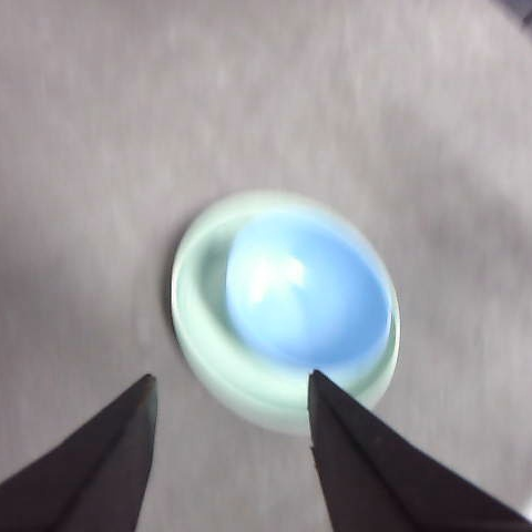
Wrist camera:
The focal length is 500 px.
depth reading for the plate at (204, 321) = 16 inches
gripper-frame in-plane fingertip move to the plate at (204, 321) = left: 1 inch; down: 4 inches
